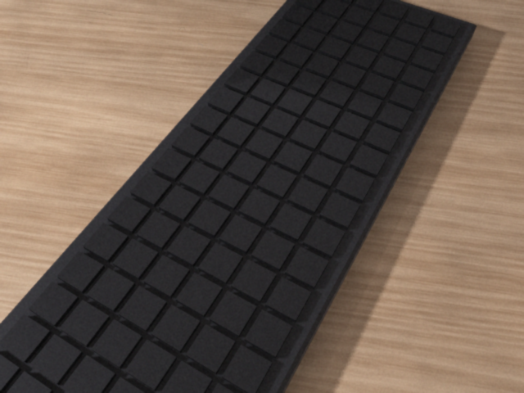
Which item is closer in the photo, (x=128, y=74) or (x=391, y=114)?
(x=391, y=114)

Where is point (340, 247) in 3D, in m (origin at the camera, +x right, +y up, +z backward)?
(0.040, -0.026, -0.257)

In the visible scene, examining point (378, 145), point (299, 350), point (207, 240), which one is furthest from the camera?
point (378, 145)

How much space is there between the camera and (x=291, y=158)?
28.5 centimetres

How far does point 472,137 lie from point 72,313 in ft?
0.818

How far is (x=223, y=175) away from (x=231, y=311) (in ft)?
0.257

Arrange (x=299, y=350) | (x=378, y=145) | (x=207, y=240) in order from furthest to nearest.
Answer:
1. (x=378, y=145)
2. (x=207, y=240)
3. (x=299, y=350)

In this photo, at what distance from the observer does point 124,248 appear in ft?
0.847

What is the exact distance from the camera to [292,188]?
0.278m

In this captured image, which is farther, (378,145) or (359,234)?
(378,145)

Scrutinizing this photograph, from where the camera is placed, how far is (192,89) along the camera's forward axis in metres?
0.340

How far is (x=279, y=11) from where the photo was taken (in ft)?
1.193

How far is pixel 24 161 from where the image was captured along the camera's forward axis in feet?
1.009

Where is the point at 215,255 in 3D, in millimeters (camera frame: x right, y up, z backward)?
(-23, -29, -252)

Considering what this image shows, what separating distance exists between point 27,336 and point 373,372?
0.524ft

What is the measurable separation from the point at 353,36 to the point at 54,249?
23.1 cm

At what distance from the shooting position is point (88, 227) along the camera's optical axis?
0.265m

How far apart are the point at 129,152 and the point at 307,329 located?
0.155 meters

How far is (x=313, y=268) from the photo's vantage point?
24.8 cm

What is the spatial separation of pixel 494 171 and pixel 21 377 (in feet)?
0.888

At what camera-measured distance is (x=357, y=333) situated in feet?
0.809

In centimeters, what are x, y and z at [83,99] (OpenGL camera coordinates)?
(-11.8, 6.4, -33.6)

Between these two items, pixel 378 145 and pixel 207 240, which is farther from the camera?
pixel 378 145
